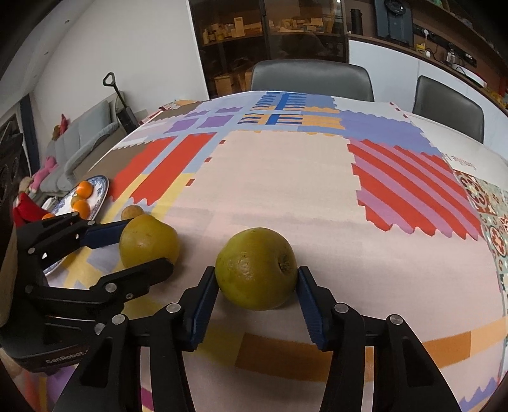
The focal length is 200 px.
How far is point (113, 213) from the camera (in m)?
0.21
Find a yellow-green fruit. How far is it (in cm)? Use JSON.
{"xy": [257, 268], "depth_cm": 9.2}
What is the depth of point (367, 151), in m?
0.23
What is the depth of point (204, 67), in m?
0.90
